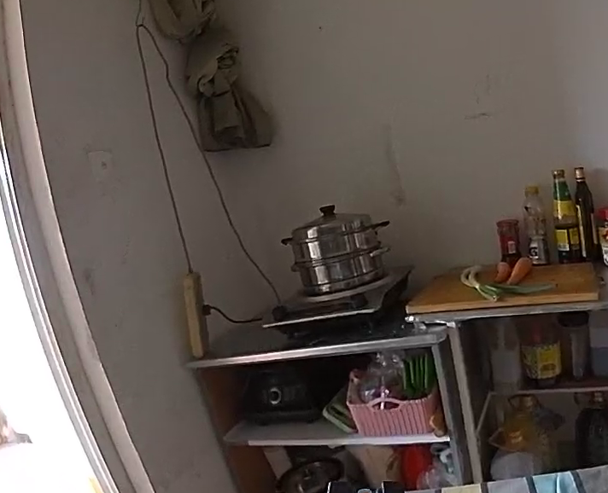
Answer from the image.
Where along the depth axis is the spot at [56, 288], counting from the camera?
1.21m
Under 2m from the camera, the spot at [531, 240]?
yes
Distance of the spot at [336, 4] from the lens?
1.59m
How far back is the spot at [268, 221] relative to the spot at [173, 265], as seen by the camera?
0.33m
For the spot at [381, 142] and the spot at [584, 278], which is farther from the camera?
the spot at [381, 142]
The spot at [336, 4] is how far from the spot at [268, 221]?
0.77m
